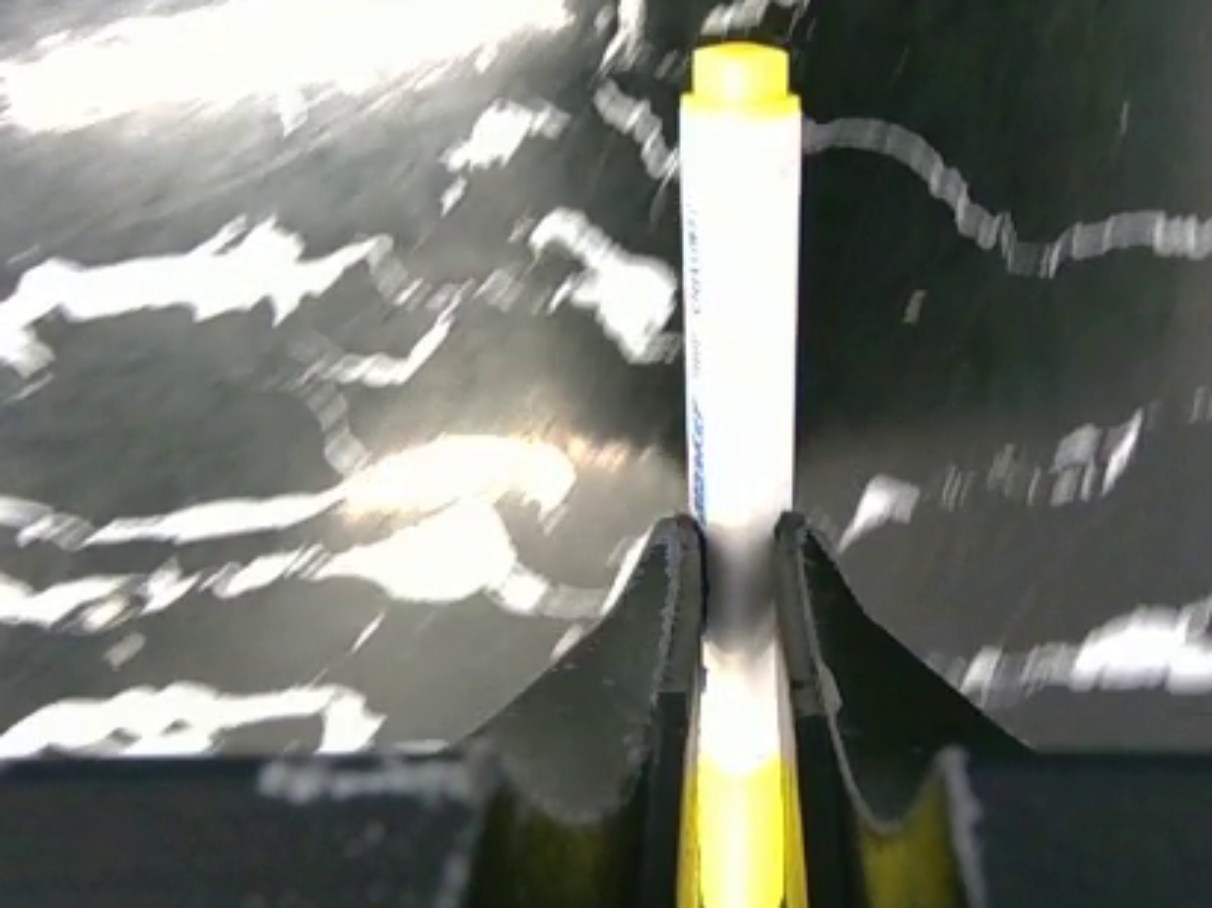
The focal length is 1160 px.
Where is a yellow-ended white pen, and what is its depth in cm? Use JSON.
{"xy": [740, 125], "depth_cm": 12.0}
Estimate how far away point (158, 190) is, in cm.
14.2
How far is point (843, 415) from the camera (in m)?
0.160
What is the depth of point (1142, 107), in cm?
14.4
